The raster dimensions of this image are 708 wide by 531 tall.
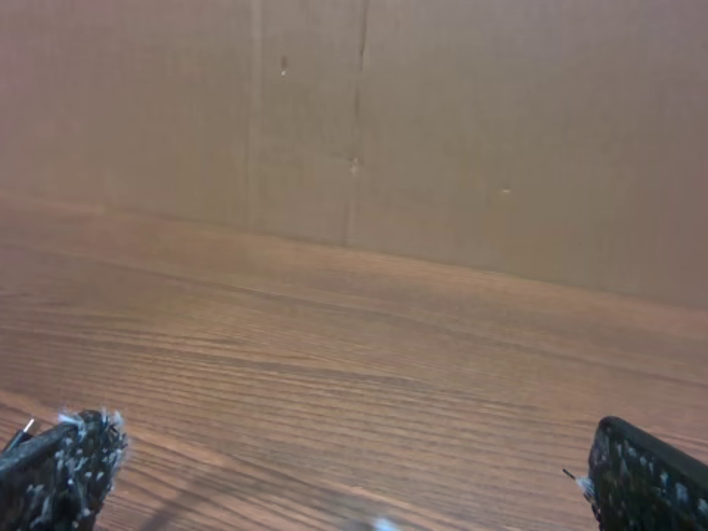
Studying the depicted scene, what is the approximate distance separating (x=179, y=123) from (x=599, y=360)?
589mm

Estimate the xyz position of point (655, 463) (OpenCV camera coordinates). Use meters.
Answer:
(0.048, 0.032, 0.075)

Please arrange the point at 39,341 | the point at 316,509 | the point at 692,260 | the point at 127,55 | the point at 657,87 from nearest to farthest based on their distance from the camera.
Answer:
1. the point at 316,509
2. the point at 39,341
3. the point at 657,87
4. the point at 692,260
5. the point at 127,55

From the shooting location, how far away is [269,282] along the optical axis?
1.801 feet

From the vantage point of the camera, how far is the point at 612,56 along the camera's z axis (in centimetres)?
50.0

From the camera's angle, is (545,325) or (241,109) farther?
(241,109)

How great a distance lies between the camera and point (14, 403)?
352 mm

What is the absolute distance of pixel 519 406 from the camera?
15.22 inches

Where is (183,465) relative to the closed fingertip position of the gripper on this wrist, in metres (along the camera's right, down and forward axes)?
(-0.112, 0.096, 0.218)

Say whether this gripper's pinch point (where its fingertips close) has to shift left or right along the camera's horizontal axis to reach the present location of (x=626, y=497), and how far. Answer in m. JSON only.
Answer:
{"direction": "right", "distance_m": 0.047}

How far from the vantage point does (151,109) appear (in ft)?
2.156

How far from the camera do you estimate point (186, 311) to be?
0.481 m

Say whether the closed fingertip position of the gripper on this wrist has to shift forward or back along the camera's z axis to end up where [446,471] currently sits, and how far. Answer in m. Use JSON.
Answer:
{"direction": "forward", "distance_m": 0.228}

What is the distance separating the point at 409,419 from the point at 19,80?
729 millimetres

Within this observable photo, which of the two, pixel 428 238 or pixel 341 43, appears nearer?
pixel 341 43

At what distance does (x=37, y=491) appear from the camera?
70 millimetres

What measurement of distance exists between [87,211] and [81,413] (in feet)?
1.475

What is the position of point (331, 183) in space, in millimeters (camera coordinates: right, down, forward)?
(-30, -108, 631)

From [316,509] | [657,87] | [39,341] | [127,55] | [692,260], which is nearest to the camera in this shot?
[316,509]

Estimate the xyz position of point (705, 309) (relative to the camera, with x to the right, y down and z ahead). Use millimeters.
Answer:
(423, 52, 566)

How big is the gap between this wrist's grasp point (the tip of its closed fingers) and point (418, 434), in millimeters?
276

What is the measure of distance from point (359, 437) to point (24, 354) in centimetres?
29.0

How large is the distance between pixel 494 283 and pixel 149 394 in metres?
0.403

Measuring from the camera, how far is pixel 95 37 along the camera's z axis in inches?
25.15

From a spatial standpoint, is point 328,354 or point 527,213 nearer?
point 328,354

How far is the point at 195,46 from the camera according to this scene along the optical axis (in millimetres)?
610

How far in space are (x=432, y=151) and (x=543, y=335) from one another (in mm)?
252
